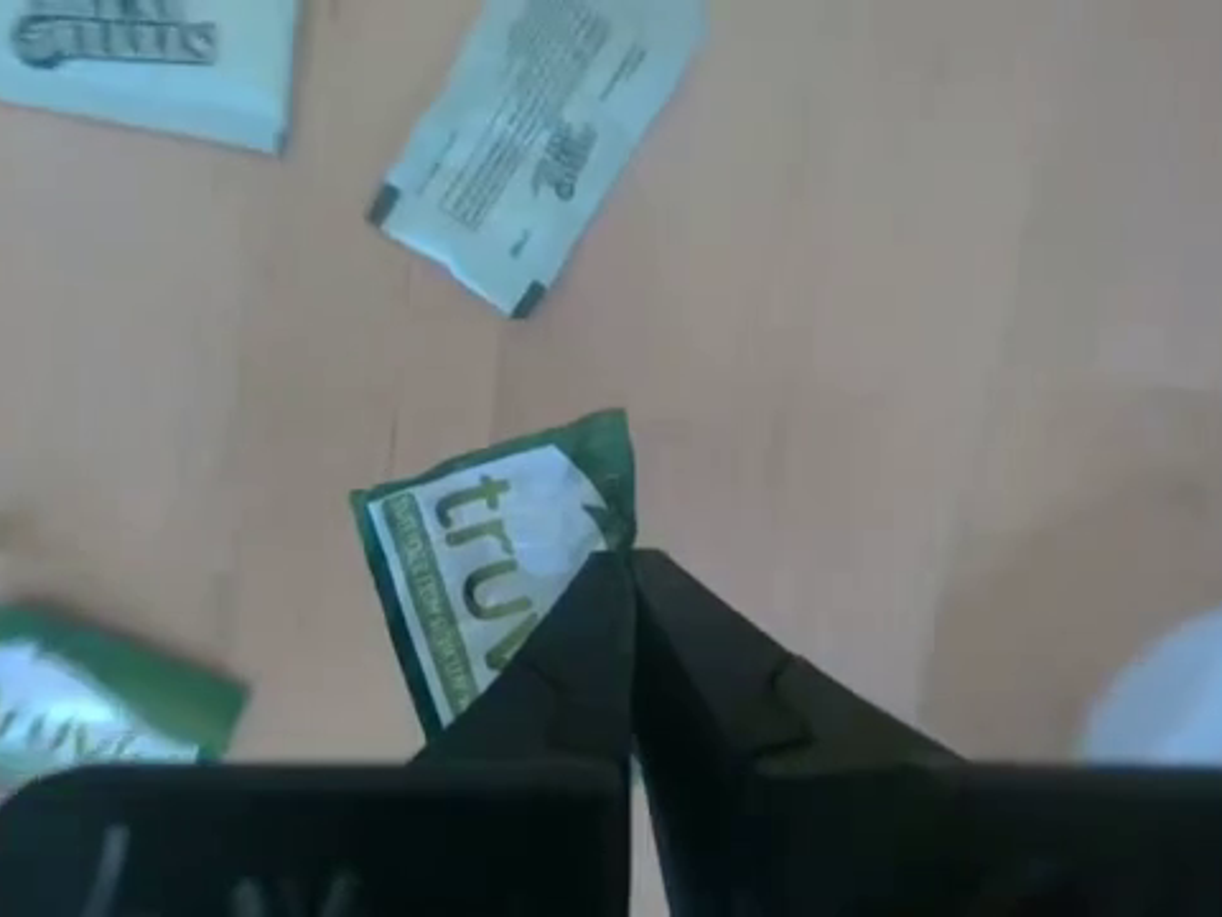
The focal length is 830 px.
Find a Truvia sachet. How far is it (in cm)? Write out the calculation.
Position in the image: (563, 77)
Endpoints: (454, 64), (620, 168)
Span in pixels = √((620 - 454)² + (168 - 64)²) = 196 px
Actual span ≈ 3.4 cm
Distance from the camera = focal length × actual span / span in pixels = 830 × 3.4 / 196 = 14.4 cm
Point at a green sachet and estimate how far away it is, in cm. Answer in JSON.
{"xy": [82, 699], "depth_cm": 16.3}
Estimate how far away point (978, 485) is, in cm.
16.2
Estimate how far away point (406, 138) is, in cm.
14.5
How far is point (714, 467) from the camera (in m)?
0.160
